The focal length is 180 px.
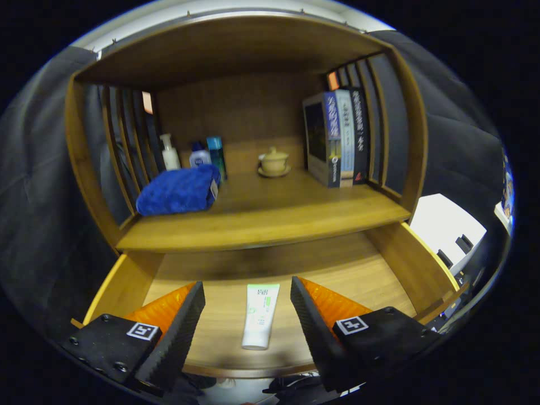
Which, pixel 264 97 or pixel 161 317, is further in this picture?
pixel 264 97

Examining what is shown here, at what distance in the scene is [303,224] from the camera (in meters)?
0.283

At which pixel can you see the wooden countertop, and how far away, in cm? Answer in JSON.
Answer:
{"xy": [264, 216], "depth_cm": 31.3}

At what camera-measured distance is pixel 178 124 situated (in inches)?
18.31

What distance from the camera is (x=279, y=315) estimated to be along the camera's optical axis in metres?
0.248

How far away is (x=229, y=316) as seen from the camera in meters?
0.245

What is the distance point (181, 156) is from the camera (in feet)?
1.699

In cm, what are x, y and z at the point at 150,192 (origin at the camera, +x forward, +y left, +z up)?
(33.4, 25.3, 2.9)

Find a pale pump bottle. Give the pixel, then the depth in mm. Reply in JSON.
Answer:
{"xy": [170, 152], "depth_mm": 460}

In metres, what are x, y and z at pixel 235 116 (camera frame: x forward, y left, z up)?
(0.487, 0.092, 0.297)

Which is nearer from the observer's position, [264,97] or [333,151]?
[333,151]

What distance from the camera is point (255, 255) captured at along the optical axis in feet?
1.273

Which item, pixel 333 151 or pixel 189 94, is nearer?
pixel 333 151

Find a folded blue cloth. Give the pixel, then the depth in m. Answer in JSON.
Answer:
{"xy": [179, 191], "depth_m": 0.329}

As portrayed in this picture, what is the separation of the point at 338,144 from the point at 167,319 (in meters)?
0.421

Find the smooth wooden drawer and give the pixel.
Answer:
(409, 264)

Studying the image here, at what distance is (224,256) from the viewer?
1.275 ft

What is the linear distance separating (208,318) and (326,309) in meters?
0.251

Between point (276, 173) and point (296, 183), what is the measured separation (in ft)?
0.235

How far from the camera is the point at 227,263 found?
0.367 m

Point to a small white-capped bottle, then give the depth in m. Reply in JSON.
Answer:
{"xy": [199, 156], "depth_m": 0.474}

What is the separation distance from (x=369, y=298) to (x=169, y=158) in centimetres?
62.3

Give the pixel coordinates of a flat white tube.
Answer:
[259, 316]
